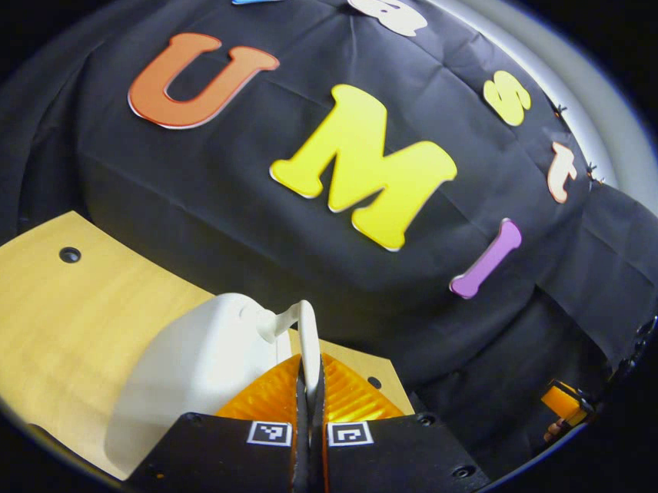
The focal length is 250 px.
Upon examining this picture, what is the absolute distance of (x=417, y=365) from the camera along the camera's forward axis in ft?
2.42

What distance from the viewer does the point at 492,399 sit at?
1.976ft

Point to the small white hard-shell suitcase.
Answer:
[195, 364]

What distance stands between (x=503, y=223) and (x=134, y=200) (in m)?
0.98

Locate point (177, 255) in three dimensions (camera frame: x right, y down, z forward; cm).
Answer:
(-34.2, 2.1, 47.7)

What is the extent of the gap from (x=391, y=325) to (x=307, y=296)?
0.27 meters

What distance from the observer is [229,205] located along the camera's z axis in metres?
0.46

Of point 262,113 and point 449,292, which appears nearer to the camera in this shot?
point 262,113

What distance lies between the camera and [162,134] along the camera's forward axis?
372 mm

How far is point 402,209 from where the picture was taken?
1.715 feet

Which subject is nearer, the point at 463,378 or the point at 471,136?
the point at 471,136

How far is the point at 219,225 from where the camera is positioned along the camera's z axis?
470 mm

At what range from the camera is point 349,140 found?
0.45 metres

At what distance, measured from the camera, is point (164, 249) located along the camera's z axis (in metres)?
0.47

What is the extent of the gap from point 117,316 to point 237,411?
17.00 inches

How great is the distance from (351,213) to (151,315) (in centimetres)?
48.6

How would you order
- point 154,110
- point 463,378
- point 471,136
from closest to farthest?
point 154,110 → point 471,136 → point 463,378

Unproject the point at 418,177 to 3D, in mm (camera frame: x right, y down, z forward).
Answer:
(203, -178, 503)
